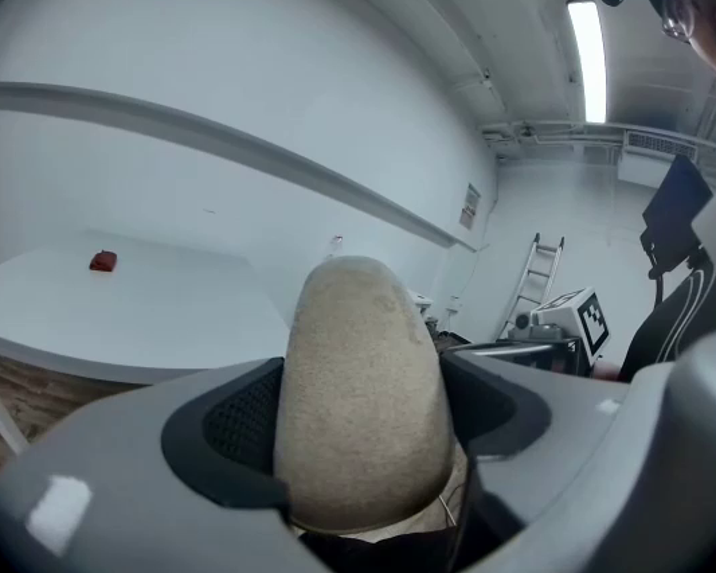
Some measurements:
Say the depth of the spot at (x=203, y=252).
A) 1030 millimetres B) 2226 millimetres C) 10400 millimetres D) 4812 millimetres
A) 1030 millimetres

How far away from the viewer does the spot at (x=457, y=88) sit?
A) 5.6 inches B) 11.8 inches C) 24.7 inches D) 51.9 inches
D) 51.9 inches

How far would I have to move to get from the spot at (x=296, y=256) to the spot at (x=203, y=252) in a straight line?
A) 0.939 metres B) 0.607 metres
B) 0.607 metres

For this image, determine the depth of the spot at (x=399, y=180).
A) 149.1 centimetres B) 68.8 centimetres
A) 149.1 centimetres

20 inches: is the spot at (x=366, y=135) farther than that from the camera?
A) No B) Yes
B) Yes

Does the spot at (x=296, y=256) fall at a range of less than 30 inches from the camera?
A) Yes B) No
B) No

